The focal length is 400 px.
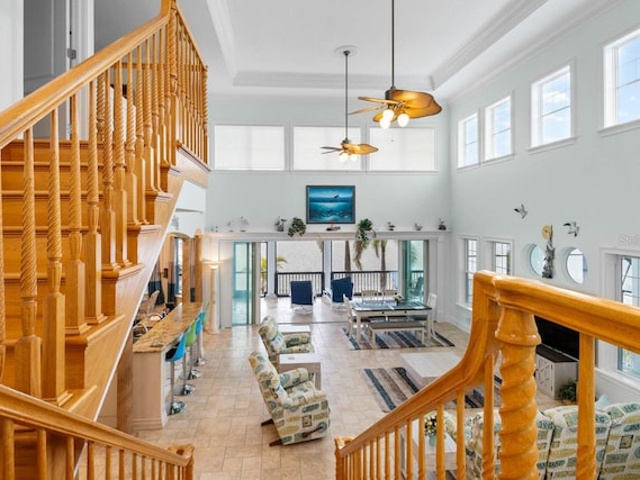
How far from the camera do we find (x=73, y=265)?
1308 millimetres

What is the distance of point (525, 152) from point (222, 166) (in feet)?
18.9

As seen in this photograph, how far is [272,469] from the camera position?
3.71 metres

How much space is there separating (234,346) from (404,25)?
6.02m

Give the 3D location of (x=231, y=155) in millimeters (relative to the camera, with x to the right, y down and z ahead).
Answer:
(-1901, -1799, 8544)

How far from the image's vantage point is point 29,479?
3.66ft

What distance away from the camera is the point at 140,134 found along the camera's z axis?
197 cm

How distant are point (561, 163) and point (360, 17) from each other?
3548 mm

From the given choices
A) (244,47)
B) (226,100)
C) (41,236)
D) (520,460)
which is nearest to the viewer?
(520,460)

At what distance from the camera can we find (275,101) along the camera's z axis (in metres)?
8.55

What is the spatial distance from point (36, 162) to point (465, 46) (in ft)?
22.3

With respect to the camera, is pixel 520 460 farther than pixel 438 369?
No

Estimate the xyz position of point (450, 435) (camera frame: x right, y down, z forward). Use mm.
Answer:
(1015, 1526, 3154)

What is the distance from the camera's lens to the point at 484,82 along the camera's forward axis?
24.9ft

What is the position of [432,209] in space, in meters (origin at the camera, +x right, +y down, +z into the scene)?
(2.51, -0.68, 9.03)

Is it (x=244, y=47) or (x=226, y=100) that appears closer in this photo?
(x=244, y=47)

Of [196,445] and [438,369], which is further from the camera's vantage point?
[438,369]

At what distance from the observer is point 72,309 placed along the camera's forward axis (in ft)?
4.39

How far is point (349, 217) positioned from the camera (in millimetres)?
8763

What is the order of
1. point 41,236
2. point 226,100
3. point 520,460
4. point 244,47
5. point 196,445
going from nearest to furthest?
1. point 520,460
2. point 41,236
3. point 196,445
4. point 244,47
5. point 226,100

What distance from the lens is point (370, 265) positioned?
1447 centimetres

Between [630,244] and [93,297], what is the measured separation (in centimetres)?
534

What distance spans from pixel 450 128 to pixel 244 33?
4959mm
